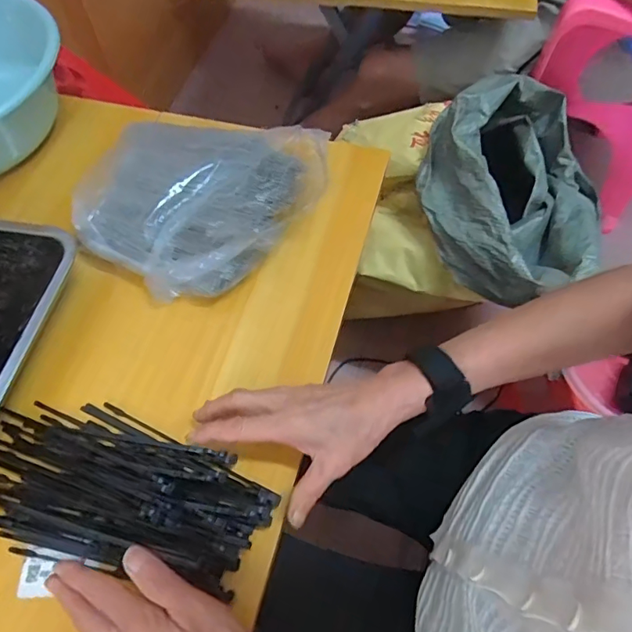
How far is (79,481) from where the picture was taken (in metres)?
0.39

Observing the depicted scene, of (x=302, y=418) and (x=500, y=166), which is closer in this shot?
(x=302, y=418)

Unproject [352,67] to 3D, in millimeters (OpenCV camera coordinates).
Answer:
(95, -650, 1286)

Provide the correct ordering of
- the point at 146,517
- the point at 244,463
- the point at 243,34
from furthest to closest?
the point at 243,34
the point at 244,463
the point at 146,517

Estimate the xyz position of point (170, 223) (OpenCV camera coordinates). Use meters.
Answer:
(-0.143, -0.091, 0.485)

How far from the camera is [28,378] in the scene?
0.45 meters

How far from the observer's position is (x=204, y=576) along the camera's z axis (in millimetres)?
352

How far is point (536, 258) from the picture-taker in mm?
739

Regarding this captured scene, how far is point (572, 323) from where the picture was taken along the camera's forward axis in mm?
354

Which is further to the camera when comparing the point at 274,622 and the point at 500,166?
the point at 500,166

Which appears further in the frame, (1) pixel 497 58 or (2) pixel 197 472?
(1) pixel 497 58

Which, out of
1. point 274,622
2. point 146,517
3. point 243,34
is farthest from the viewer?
point 243,34

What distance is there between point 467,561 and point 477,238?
38.7 cm

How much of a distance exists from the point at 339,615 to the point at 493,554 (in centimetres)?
19.3

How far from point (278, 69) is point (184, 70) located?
26.1cm

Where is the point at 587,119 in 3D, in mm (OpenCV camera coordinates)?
(510, -370, 925)

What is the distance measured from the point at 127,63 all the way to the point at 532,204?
3.646 feet

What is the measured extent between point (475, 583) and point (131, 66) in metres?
1.42

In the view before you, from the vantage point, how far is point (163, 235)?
18.95 inches

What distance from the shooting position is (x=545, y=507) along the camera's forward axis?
35.3 centimetres

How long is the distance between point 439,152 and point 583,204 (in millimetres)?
246

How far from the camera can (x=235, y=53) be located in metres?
1.29

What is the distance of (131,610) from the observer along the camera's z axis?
30.8 cm
